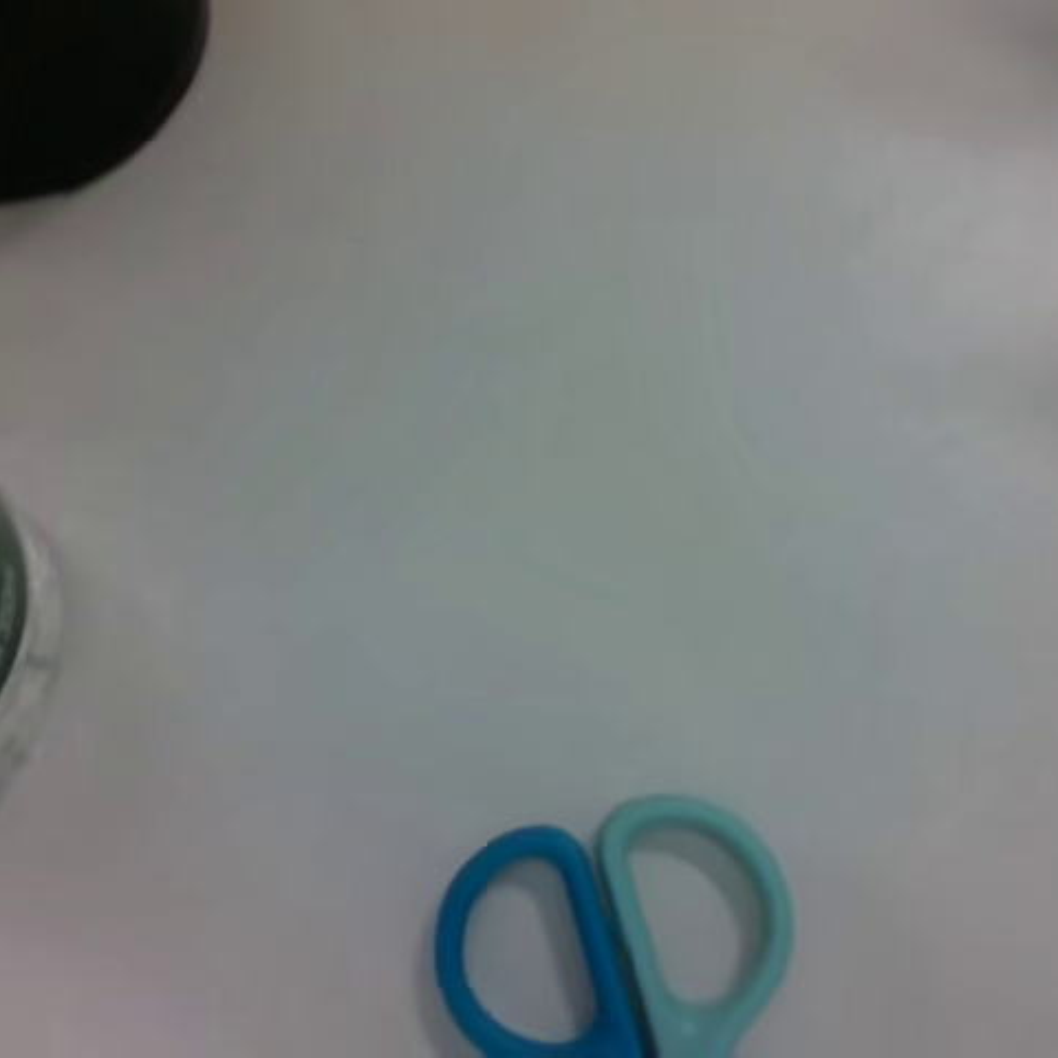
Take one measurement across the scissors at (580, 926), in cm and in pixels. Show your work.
Physical span ~ 5.3 cm
Edges: (437, 926), (792, 926)
Apparent span = 792 - 437 = 355 px
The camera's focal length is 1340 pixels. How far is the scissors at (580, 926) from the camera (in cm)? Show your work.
Distance = focal length * physical span / apparent span = 1340 * 5.3 / 355 = 20.0 cm
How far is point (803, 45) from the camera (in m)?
0.256
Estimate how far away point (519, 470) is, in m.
0.231
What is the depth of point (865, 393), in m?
0.233
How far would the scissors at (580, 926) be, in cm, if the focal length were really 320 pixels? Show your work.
Distance = focal length * physical span / apparent span = 320 * 5.3 / 355 = 4.8 cm
